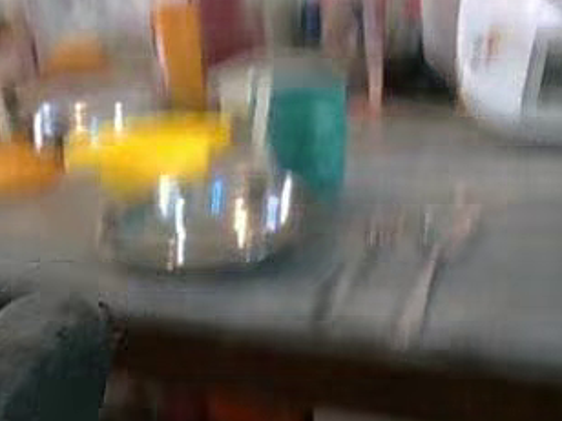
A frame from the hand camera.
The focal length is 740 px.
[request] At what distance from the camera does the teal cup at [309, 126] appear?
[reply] 568mm
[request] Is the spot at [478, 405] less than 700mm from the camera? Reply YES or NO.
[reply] YES
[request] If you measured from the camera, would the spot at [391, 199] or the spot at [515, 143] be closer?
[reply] the spot at [391, 199]
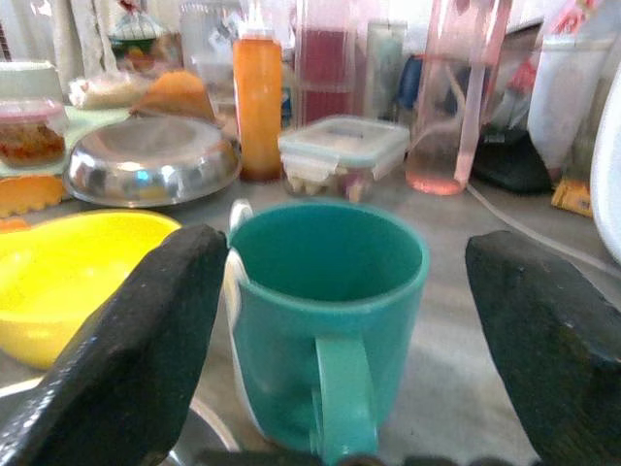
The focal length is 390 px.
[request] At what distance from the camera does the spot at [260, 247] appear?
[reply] 177mm
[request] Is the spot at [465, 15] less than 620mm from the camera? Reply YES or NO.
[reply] YES
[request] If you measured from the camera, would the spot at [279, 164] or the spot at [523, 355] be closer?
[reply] the spot at [523, 355]
